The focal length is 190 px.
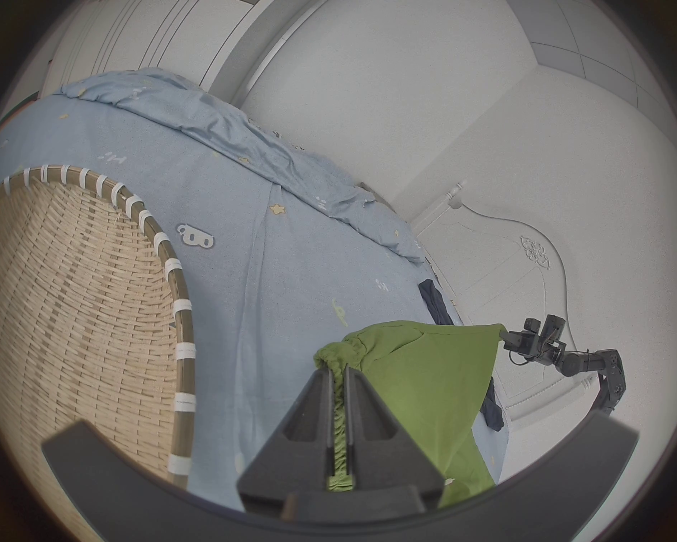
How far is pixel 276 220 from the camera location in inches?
13.07

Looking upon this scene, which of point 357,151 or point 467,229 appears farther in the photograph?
point 357,151

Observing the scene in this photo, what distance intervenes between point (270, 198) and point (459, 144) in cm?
179.2

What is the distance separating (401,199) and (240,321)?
1800mm

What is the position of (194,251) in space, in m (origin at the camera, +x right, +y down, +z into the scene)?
(-0.167, -0.022, 0.183)

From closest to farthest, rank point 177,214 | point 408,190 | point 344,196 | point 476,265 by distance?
point 177,214 → point 344,196 → point 476,265 → point 408,190

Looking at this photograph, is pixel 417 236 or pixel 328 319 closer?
pixel 328 319

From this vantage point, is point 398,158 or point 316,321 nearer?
point 316,321

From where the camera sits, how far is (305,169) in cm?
48.0

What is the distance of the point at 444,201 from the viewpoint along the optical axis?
3.922 feet

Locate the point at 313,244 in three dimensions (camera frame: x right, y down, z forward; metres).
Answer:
(-0.050, -0.053, 0.368)

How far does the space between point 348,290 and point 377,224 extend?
1.312 feet

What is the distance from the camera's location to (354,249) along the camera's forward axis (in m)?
0.491

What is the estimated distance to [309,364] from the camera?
0.649 feet

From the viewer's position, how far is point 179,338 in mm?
75

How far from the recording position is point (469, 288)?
92.4 cm

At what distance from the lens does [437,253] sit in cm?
115.1

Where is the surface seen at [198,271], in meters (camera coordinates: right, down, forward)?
(-0.153, 0.000, 0.174)

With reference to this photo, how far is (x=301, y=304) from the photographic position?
0.816 ft

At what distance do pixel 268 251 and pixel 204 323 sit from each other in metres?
0.147

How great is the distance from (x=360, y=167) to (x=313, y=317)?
1548 millimetres

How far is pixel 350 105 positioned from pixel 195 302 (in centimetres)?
155.5

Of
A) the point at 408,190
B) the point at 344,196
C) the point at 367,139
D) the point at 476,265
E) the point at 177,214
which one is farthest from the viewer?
the point at 408,190
